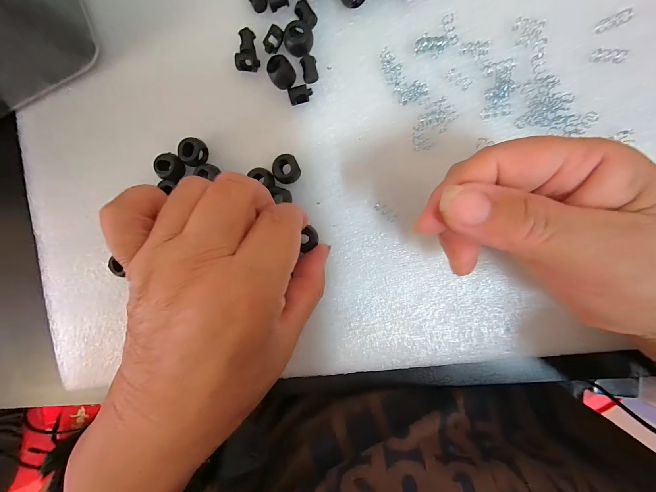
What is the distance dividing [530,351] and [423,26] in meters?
0.215

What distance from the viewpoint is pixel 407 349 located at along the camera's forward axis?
0.602 ft

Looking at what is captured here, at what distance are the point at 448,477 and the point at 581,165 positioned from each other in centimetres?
15.6

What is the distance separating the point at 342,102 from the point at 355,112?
0.011 meters

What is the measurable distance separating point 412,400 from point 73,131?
0.307 meters

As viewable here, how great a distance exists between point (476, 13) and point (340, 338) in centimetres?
21.7

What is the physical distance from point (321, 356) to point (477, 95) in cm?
19.1

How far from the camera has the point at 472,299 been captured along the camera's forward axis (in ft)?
0.587

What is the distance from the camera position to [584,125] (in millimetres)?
164

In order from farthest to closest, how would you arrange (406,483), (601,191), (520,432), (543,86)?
(520,432), (543,86), (406,483), (601,191)

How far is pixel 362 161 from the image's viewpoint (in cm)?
18.0

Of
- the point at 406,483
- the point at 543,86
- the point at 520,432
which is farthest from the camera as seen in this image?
the point at 520,432

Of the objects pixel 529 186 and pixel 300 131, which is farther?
pixel 300 131

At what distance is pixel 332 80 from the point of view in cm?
17.9

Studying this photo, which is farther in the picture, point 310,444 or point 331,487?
point 310,444

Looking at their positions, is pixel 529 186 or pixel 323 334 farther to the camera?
pixel 323 334

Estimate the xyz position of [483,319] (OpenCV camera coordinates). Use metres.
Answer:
(0.098, 0.047, 0.179)

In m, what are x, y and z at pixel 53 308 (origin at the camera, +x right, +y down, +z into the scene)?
(-0.199, 0.046, 0.205)

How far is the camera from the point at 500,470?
146mm

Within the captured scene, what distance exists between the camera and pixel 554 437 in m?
0.184

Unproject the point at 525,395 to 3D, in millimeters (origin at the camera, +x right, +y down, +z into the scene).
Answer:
(145, 110, 207)

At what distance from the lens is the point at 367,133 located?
17.9cm

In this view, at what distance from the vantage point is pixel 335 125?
0.593 feet
